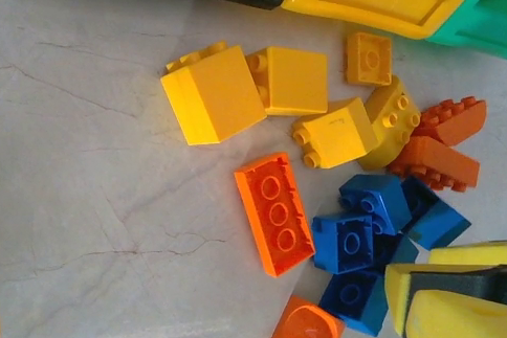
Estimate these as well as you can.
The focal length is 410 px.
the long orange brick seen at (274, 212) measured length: 0.065 m
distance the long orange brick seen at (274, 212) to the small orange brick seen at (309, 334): 0.076 m
